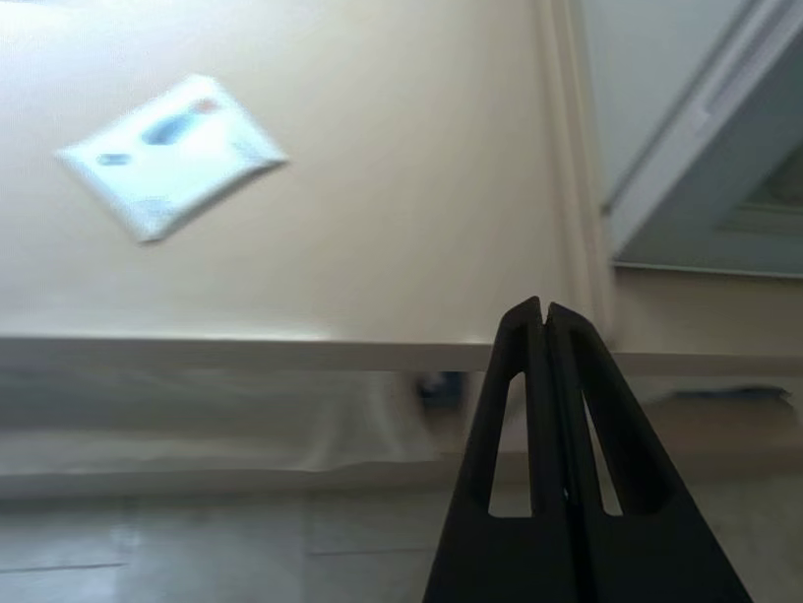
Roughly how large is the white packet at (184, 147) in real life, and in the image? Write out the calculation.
Actual size ≈ 12.5 cm
Edge pixels: (104, 198), (244, 110)
Size in the image = √((244 − 104)² + (198 − 110)²) = 165 px
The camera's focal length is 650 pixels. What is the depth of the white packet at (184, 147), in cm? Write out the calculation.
Depth = focal length × actual size ÷ size in the image = 650 × 12.5 ÷ 165 = 49.2 cm
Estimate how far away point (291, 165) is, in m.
0.51
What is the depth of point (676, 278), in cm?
56.1
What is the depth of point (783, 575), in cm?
146.8
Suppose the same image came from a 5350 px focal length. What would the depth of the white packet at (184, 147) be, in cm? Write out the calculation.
Depth = focal length × actual size ÷ size in the image = 5350 × 12.5 ÷ 165 = 405.3 cm
